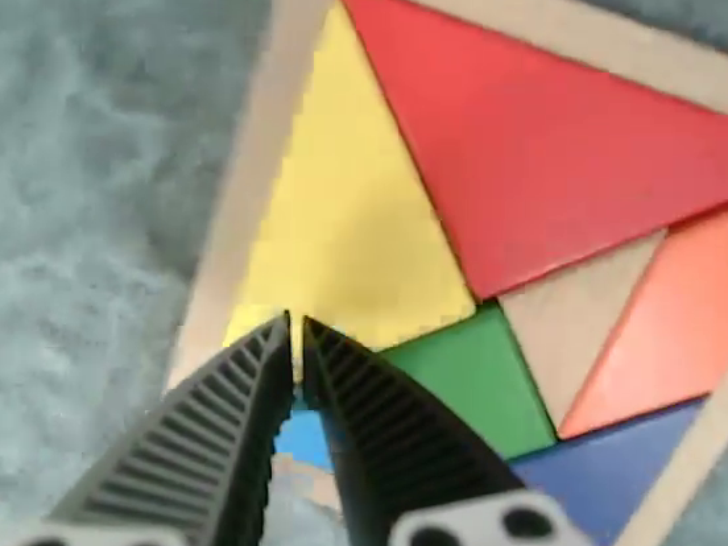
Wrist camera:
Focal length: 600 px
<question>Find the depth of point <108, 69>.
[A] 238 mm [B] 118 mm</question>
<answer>B</answer>
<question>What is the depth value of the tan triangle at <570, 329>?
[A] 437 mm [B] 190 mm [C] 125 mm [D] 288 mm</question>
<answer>C</answer>
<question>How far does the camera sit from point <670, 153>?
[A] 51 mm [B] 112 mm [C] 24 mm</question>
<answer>B</answer>
